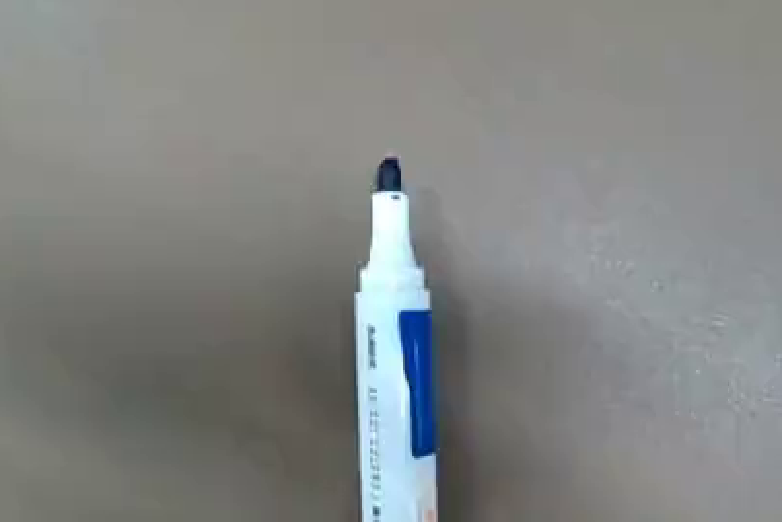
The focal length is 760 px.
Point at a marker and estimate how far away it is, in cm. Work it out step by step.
Position in the image: (393, 298)
Edge pixels: (361, 475), (435, 473)
Apparent size = sqrt((435 - 361)^2 + (475 - 473)^2) = 74 px
Real size: about 1.3 cm
Depth = focal length * real size / apparent size = 760 * 1.3 / 74 = 13.4 cm
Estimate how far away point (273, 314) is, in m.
0.16
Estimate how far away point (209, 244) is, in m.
0.16
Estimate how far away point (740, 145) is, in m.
0.15
